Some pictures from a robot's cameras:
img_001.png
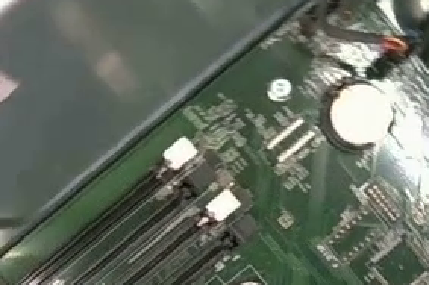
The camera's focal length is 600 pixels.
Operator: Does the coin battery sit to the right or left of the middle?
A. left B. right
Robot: B
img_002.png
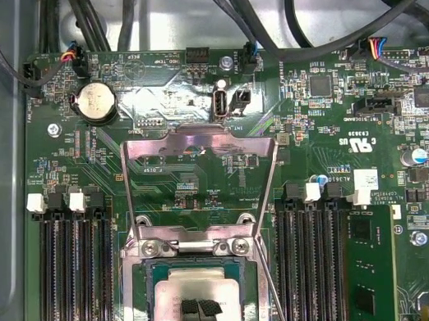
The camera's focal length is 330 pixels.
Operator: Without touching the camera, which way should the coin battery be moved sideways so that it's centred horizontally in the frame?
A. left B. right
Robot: B
